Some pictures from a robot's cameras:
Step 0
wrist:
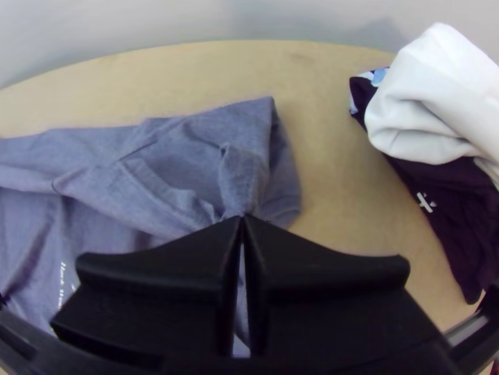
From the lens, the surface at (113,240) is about 8.4 in away.
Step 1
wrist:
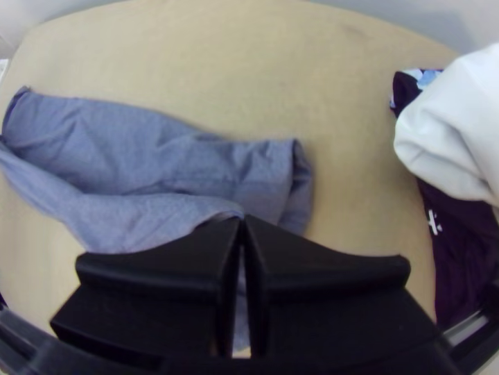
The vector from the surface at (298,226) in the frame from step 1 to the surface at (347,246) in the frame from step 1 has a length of 2.2 in.
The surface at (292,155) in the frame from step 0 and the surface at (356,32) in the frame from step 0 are 11.6 in apart.
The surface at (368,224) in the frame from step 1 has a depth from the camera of 8.4 in.
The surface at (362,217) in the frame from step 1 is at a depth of 8.4 in.
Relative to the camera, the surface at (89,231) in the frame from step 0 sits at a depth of 8.6 in.
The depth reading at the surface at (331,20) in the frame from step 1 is 9.3 in.
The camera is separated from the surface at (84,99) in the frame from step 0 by 11.0 in.
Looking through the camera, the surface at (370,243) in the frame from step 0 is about 8.2 in away.
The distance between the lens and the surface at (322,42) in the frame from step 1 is 9.3 in.
